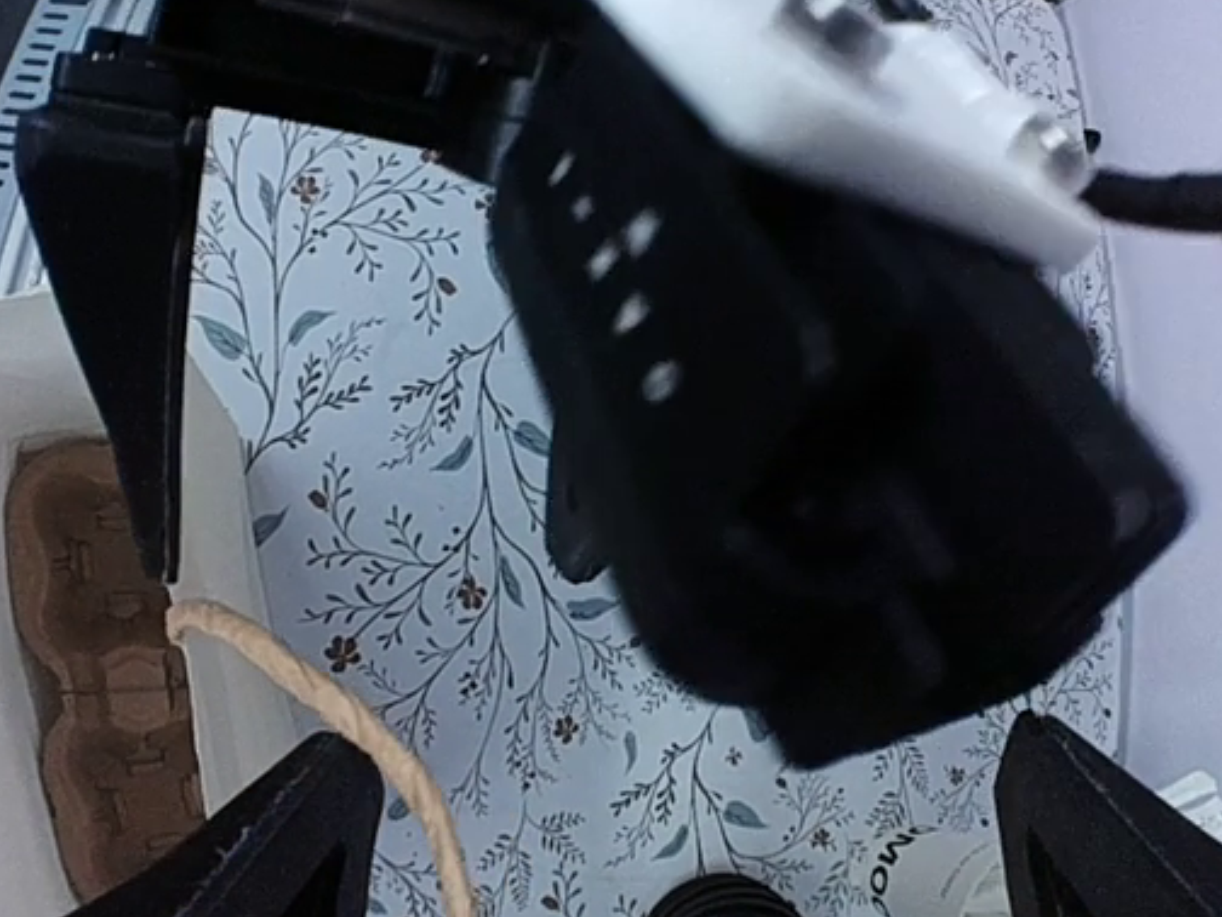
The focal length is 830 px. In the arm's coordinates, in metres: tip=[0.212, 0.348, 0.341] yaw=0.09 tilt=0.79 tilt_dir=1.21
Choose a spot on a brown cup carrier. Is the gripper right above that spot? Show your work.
Brown cup carrier: at (112, 687)
Where the gripper would land: (415, 617)
Error right in the picture ≈ -0.152 m
Error up in the picture ≈ -0.040 m
Picture right, in the arm's axes = (cos(yaw), sin(yaw)) = (cos(0.09), sin(0.09)) = (0.996, 0.090)
Picture up, in the arm's axes = (-sin(yaw), cos(yaw)) = (-0.090, 0.996)
Move = error right * picture right + error up * picture up = -0.152 * (0.996, 0.090) + (-0.040) * (-0.090, 0.996) = (-0.148, -0.054) m
New position = tip + move = (0.212, 0.348) + (-0.148, -0.054) = (0.064, 0.294) m
Distance to move = sqrt((-0.148)^2 + (-0.054)^2) = 0.158 m
Lined up (within 0.02 m)? 0.158 >= 0.02, so no
